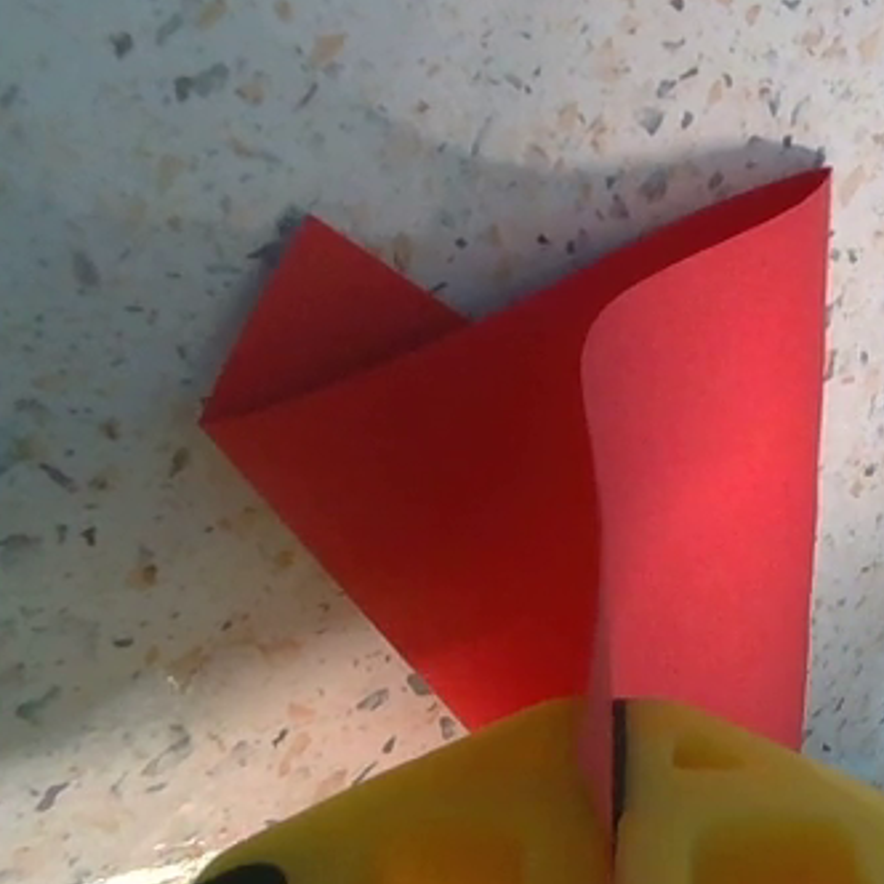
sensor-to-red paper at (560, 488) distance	9.6 cm
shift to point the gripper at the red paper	Left by 0.5 cm, up by 2.0 cm
